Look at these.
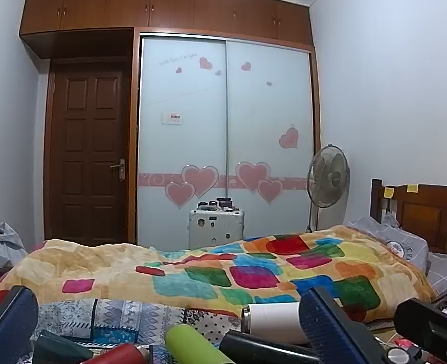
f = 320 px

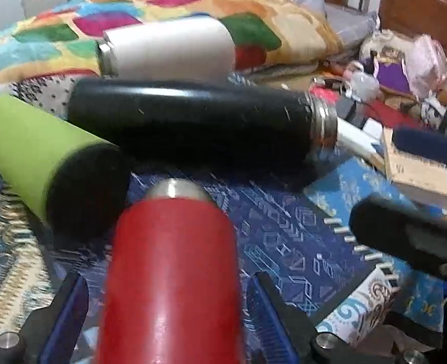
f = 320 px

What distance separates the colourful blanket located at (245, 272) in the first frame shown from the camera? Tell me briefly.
About 1.04 m from the camera.
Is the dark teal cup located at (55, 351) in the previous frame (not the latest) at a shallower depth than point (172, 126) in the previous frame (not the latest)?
Yes.
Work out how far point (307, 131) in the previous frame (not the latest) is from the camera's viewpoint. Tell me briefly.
Around 2.57 m.
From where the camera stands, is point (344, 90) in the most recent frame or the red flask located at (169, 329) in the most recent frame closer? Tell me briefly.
The red flask located at (169, 329) in the most recent frame is closer.
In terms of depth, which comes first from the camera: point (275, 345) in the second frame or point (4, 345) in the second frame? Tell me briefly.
Point (4, 345) in the second frame is closer to the camera.
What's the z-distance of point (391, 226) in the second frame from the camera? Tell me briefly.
It's roughly 0.09 m from the lens.
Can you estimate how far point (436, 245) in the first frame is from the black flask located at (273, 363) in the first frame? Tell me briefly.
Roughly 1.33 m in a straight line.
